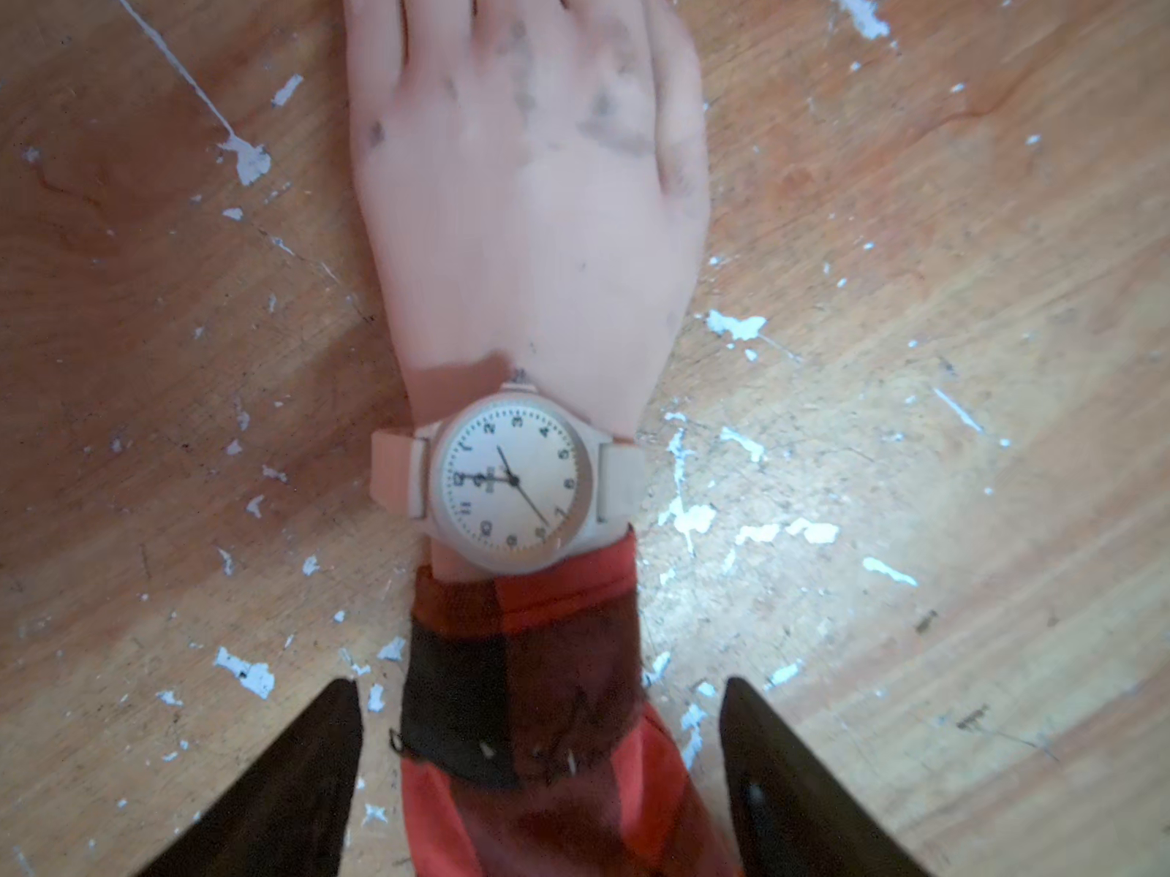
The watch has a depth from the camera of 9.7 cm.
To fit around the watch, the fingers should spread 4.7 cm.
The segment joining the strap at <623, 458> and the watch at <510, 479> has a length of 2.5 cm.
